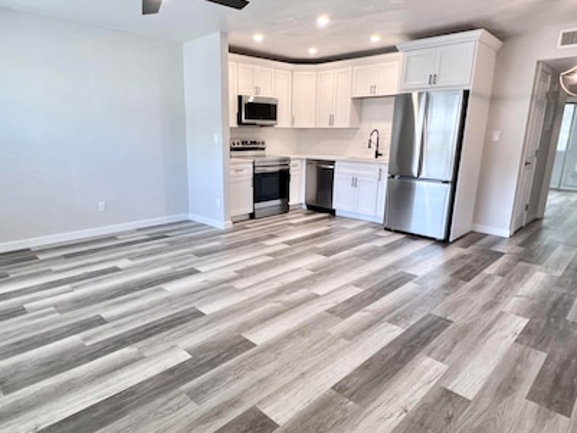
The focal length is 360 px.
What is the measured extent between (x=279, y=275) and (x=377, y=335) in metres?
1.22

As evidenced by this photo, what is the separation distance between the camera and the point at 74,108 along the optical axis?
4141 millimetres

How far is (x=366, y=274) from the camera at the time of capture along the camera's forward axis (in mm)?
3560

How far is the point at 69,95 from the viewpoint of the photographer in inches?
161

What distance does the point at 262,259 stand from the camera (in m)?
3.87

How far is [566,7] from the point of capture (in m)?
3.71

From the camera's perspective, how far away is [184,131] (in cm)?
525

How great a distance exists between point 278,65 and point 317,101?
865 mm

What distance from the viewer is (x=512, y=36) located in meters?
4.65

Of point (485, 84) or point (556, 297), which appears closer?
point (556, 297)

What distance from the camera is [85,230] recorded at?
14.6ft

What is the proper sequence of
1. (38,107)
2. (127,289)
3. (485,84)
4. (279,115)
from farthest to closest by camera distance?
(279,115) > (485,84) > (38,107) > (127,289)

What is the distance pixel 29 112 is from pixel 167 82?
1.79m

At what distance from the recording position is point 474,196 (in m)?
5.14

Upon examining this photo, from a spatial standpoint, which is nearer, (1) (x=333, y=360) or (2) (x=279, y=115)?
(1) (x=333, y=360)

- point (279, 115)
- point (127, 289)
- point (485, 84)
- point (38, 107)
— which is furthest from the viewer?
point (279, 115)

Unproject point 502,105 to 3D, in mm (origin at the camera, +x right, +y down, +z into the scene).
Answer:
(2759, -1438, 4870)

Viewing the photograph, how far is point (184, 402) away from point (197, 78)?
4.30m

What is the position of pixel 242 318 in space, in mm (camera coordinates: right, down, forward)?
(-354, 757, 2626)

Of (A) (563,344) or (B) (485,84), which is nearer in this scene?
(A) (563,344)

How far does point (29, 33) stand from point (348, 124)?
4412mm

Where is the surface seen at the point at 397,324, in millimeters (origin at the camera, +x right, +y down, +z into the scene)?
(776, 782, 2637)

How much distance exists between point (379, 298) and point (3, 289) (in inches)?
127
